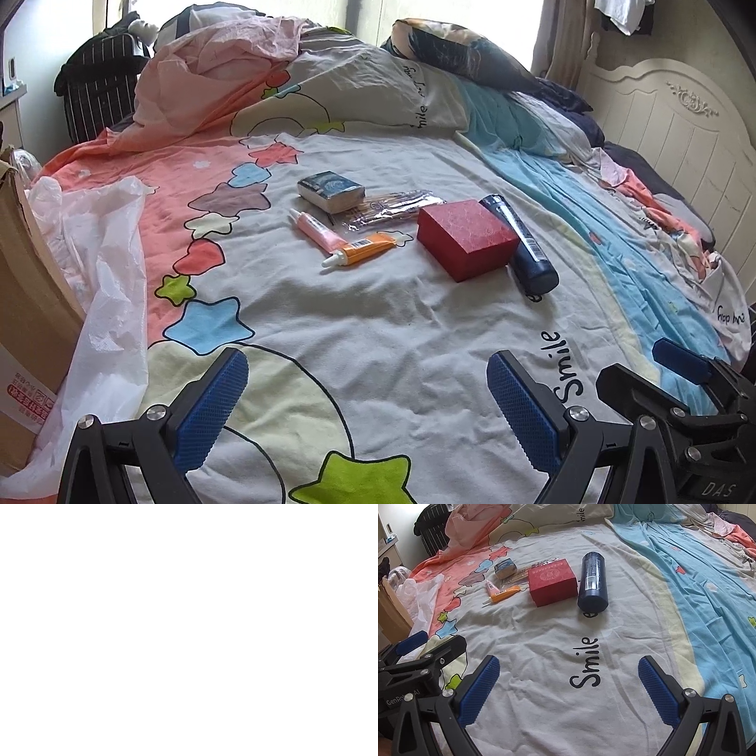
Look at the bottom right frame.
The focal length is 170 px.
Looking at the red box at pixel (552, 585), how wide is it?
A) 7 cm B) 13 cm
A) 7 cm
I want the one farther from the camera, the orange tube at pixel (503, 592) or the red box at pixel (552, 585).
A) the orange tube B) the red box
A) the orange tube
